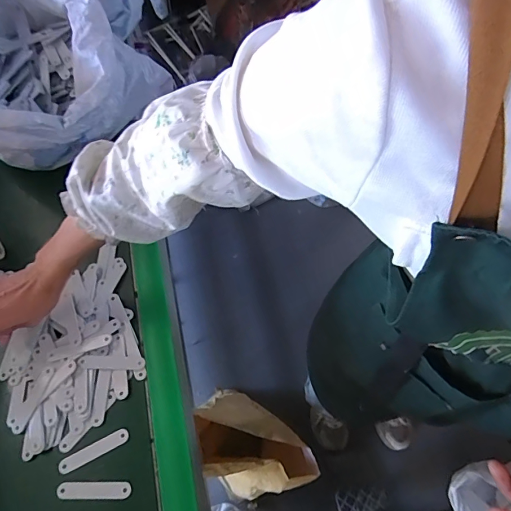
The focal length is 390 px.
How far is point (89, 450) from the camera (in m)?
0.490
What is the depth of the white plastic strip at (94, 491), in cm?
47.3
